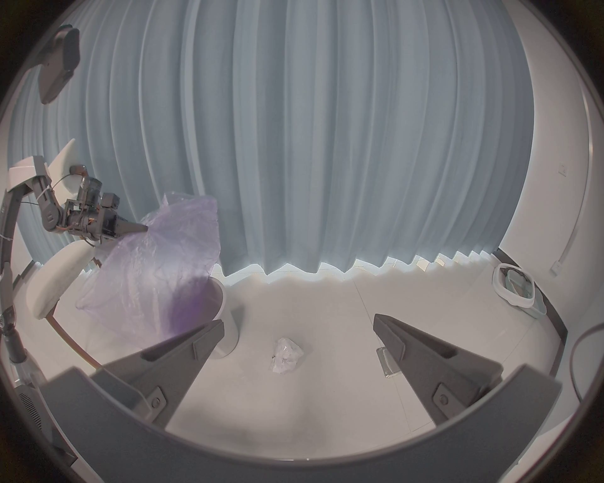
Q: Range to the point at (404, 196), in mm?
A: Approximately 595 millimeters
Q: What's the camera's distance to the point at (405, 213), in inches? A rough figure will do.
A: Approximately 26 inches
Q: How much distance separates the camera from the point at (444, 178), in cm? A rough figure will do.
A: Approximately 54 centimeters
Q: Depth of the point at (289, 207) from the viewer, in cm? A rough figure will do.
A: Approximately 67 centimeters
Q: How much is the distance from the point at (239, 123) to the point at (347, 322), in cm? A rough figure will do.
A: Approximately 85 centimeters
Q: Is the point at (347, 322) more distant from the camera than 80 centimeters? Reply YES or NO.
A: NO
